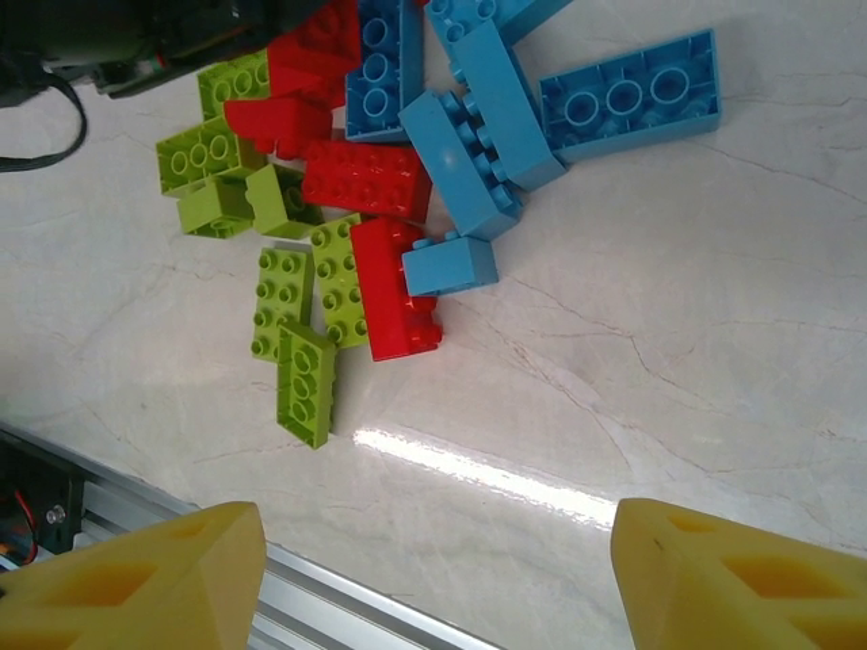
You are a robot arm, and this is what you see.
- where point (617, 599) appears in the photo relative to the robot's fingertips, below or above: Below
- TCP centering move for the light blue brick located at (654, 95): Right: 0.082 metres, up: 0.063 metres
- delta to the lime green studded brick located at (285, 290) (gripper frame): Left: 0.080 metres, down: 0.038 metres, forward: 0.201 metres
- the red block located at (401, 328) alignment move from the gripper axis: Left: 0.014 metres, down: 0.033 metres
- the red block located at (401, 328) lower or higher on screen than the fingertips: Higher
